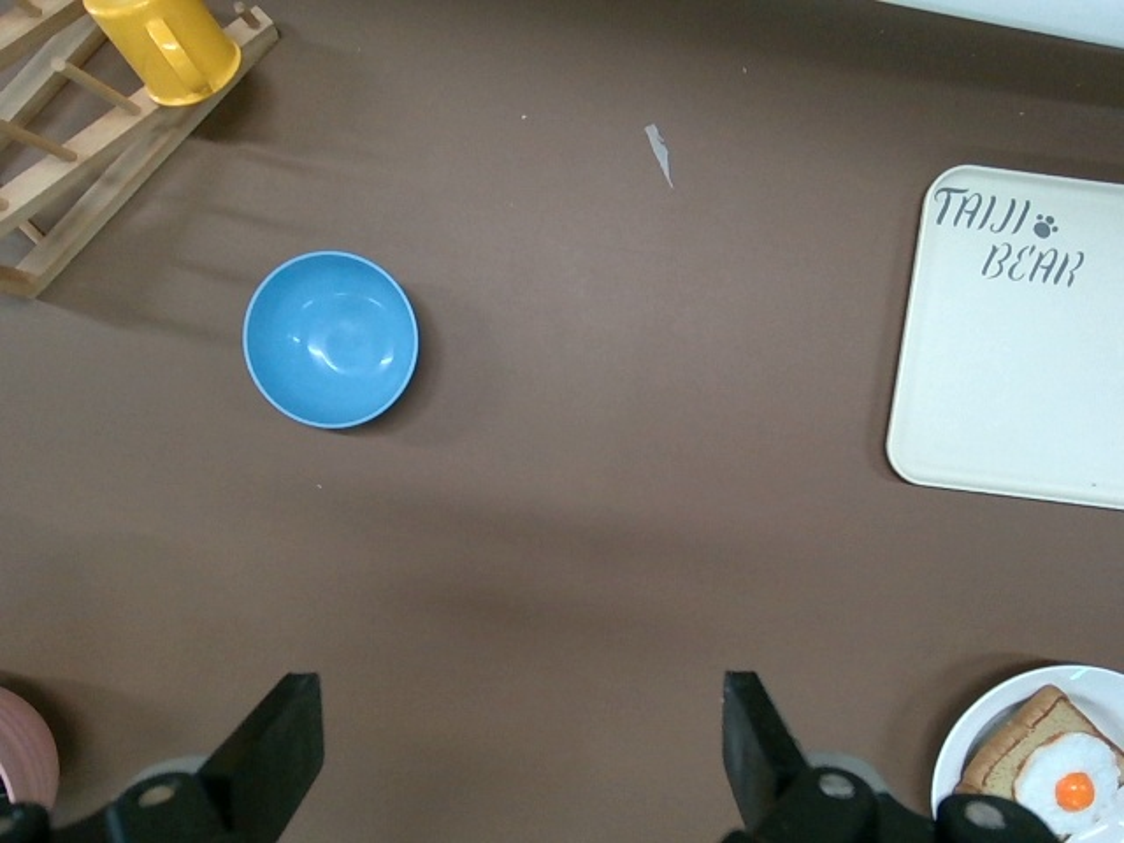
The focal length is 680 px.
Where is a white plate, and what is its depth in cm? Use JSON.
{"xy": [1008, 394], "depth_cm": 56.8}
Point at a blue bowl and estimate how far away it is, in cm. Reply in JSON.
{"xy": [329, 332], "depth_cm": 55.1}
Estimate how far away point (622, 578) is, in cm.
57.7
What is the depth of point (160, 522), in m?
0.576
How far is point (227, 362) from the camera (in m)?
0.568
